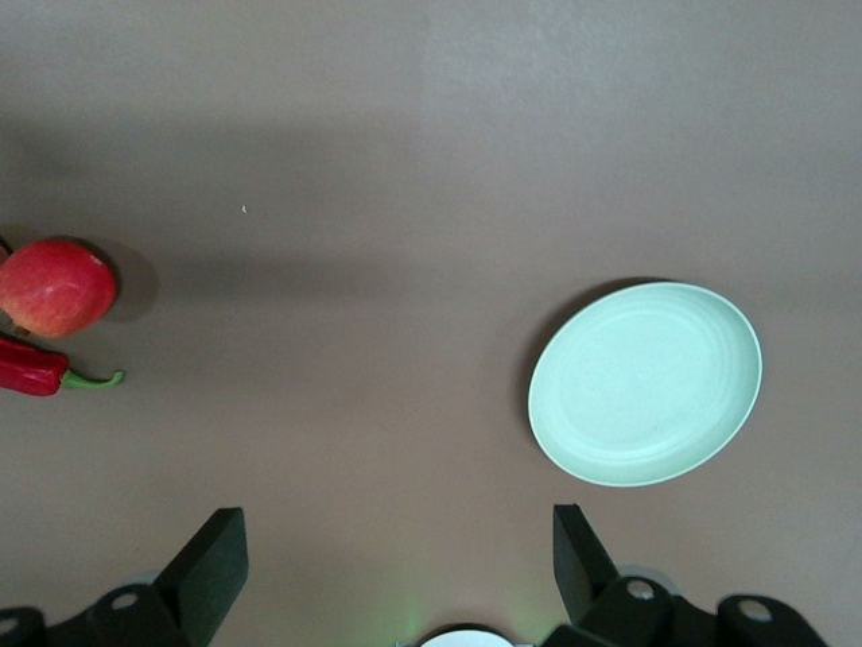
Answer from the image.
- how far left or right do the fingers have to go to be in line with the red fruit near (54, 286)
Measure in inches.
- About 11.1 in left, I think.
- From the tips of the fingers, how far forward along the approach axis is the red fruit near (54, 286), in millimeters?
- Around 248 mm to go.
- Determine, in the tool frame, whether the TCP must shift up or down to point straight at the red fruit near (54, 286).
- It's up.
